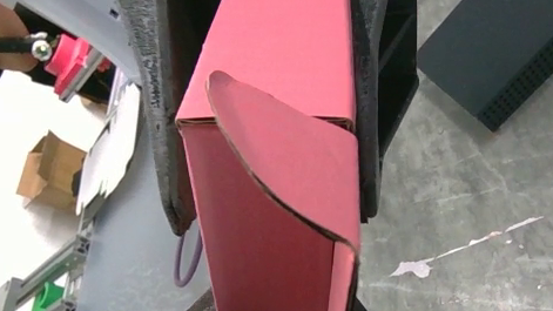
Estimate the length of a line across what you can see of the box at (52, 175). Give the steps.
True span ≈ 35.3 cm
Opposite edges: (44, 203), (62, 141)
Apparent span = √((62 - 44)² + (203 - 141)²) = 65 px
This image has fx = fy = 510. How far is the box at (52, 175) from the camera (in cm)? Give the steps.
Depth = focal length × true span / apparent span = 510 × 35.3 / 65 = 277.0 cm
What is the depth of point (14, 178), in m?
2.779
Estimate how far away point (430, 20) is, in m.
0.457
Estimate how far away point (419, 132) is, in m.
0.415
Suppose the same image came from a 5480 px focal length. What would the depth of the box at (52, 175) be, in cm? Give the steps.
Depth = focal length × true span / apparent span = 5480 × 35.3 / 65 = 2976.1 cm
